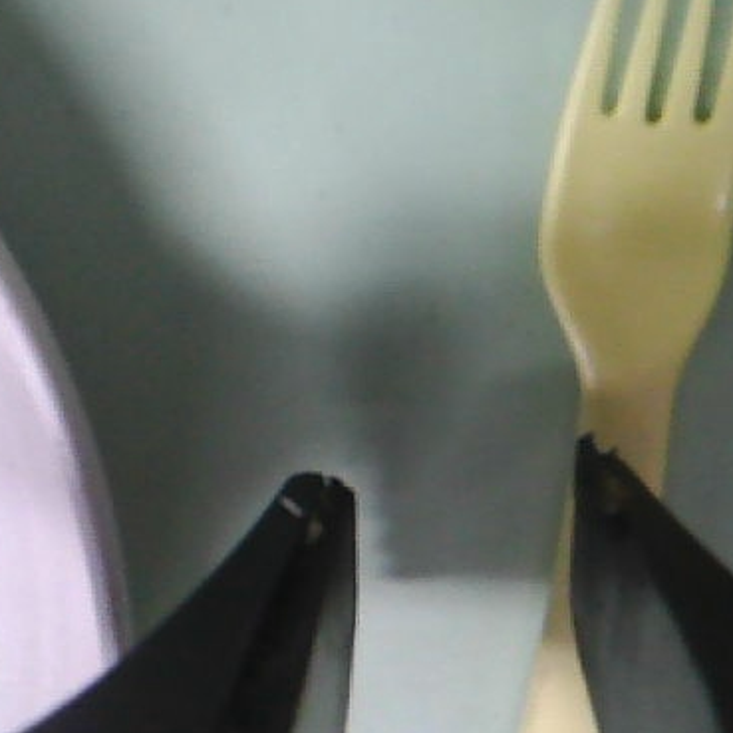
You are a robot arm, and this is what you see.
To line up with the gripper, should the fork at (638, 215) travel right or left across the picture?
left
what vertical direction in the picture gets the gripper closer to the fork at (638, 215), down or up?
up
